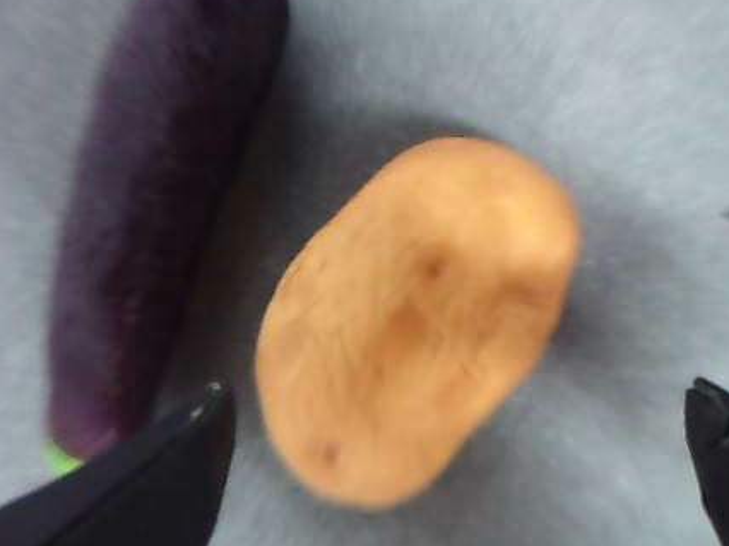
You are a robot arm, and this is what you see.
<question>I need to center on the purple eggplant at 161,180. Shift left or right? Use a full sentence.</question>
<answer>The purple eggplant at 161,180 is positioned to the gripper's left.</answer>
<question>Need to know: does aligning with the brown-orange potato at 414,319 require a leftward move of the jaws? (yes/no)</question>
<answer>Yes.</answer>
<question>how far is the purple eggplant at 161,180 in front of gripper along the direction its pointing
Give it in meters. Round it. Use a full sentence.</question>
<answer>The gripper's remaining advance to be level with the purple eggplant at 161,180 is 0.09 meters.</answer>
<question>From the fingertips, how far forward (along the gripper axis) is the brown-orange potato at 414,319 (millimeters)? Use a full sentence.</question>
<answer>Along the tool axis, the brown-orange potato at 414,319 sits beyond the tool tip by 36 millimeters.</answer>
